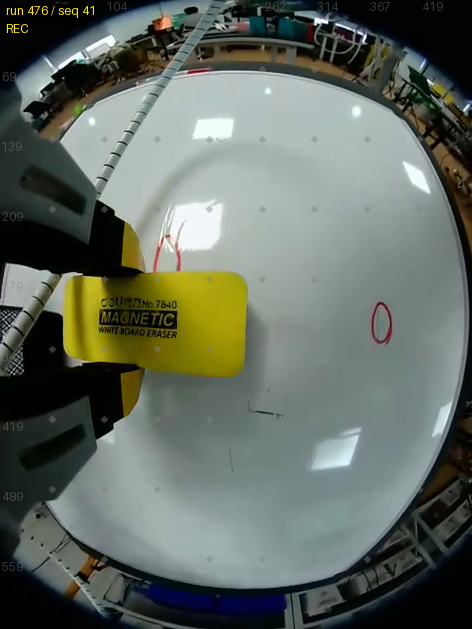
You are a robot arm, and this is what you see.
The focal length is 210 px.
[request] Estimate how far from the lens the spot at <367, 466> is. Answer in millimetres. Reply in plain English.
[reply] Close to 119 millimeters.
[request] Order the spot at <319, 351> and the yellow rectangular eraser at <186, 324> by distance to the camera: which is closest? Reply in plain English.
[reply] The yellow rectangular eraser at <186, 324>, I think.
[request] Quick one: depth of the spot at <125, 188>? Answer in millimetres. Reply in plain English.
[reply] Roughly 136 millimeters.
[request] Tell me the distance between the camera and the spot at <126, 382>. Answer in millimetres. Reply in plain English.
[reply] Roughly 78 millimeters.
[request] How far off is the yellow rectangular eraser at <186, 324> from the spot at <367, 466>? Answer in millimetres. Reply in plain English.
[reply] About 193 millimeters.
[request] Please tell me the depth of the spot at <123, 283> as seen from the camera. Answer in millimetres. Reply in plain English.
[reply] Its depth is about 87 millimeters.
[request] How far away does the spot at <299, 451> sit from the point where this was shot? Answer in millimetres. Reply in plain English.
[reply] Around 124 millimeters.
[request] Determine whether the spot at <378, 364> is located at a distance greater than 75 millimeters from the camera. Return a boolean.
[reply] true
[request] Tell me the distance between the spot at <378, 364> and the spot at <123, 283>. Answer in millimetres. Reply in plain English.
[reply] About 170 millimeters apart.
